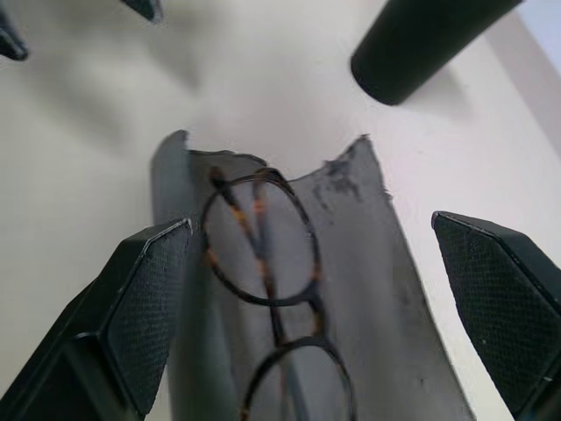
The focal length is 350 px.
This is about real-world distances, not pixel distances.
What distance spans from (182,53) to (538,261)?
21.0 centimetres

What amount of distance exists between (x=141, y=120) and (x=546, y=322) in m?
0.177

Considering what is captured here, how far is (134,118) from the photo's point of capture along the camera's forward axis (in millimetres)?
175

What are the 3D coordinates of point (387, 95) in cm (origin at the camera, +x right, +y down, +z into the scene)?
(9.0, -9.4, 28.3)

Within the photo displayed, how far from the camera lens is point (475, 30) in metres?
0.240

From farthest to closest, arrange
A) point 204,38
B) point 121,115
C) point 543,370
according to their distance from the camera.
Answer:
point 204,38 → point 121,115 → point 543,370

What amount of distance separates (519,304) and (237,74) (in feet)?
0.676

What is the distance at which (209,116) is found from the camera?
0.651 ft

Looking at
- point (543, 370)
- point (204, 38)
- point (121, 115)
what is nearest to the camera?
point (543, 370)

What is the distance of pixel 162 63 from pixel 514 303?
0.670ft

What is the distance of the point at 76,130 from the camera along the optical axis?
15.9cm

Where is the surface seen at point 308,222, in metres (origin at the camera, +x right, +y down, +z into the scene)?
(0.017, 0.007, 0.182)

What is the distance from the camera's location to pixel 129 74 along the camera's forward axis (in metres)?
0.187

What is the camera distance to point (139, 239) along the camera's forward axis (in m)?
0.076

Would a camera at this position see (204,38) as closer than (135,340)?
No

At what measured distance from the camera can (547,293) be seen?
0.060 metres

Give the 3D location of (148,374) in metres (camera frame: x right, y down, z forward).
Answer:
(-0.026, 0.033, 0.070)

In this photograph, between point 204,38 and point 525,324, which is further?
point 204,38

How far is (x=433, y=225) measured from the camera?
4.03 inches

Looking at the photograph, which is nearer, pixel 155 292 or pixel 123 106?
pixel 155 292

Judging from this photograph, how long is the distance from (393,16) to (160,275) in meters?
0.244

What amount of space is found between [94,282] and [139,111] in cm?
13.7

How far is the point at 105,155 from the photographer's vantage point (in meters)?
0.159
